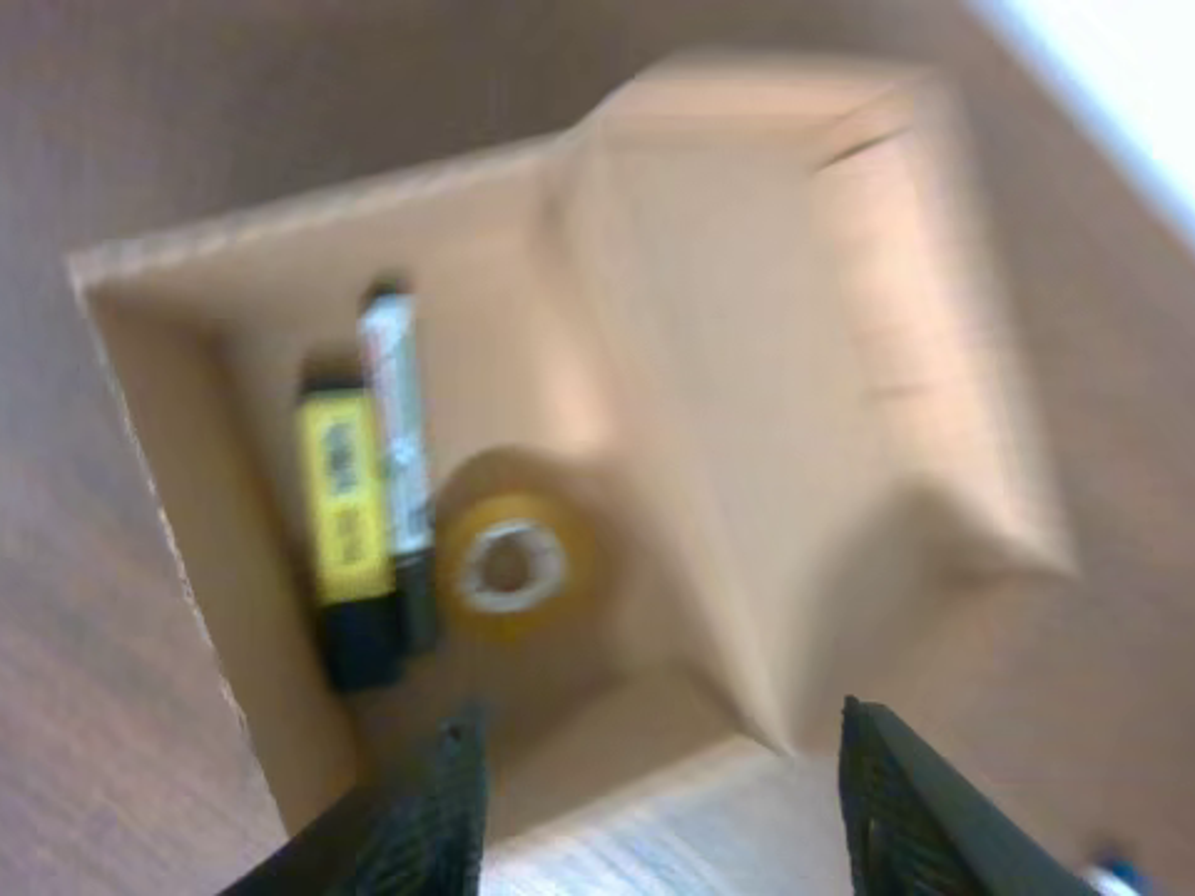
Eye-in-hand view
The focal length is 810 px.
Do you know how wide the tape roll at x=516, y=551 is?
0.061 m

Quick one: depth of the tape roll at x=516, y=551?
0.321 m

